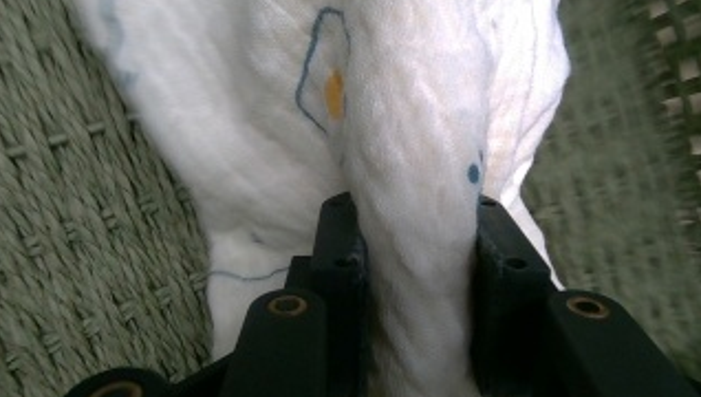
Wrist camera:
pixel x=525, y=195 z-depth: 6.4 inches
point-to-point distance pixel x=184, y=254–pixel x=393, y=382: 3.2 inches
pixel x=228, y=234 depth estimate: 4.2 inches
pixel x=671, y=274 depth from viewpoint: 7.0 inches
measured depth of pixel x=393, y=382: 3.3 inches
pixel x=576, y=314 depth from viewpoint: 2.7 inches
